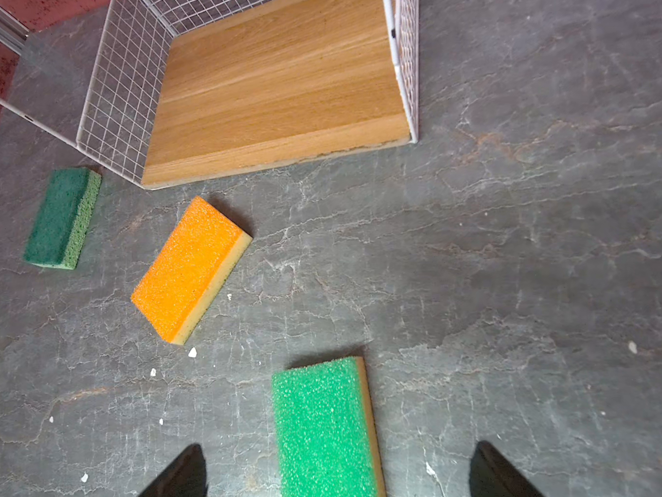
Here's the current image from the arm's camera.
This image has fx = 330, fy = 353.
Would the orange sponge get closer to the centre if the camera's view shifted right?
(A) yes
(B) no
B
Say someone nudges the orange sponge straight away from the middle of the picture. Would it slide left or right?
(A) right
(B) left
B
